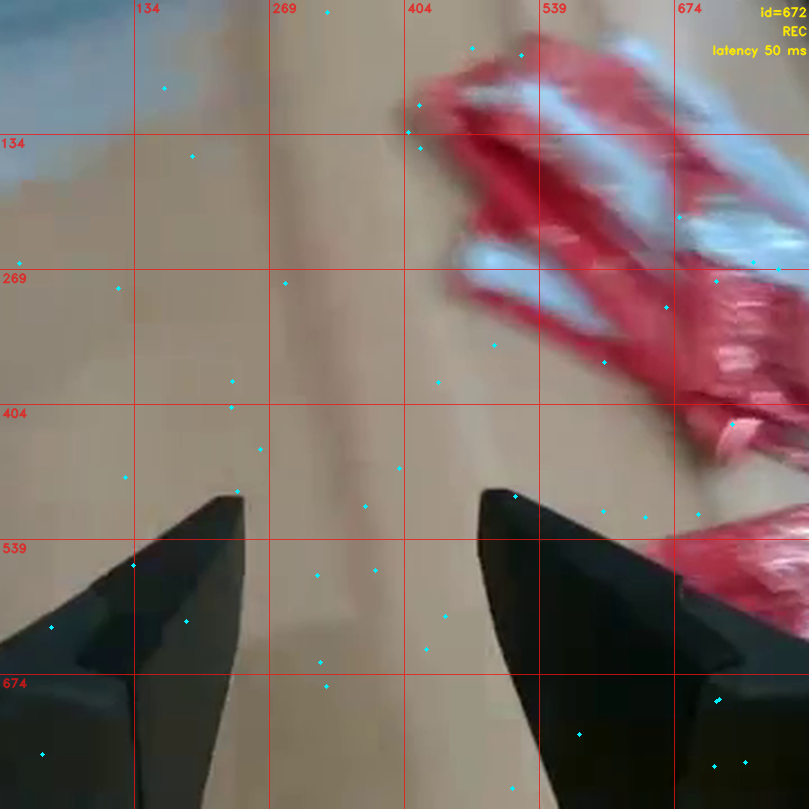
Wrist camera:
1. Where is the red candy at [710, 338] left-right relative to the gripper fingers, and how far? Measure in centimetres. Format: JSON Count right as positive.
{"right_cm": 12.6}
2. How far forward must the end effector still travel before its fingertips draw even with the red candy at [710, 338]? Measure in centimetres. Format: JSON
{"estimate_cm": 14.1}
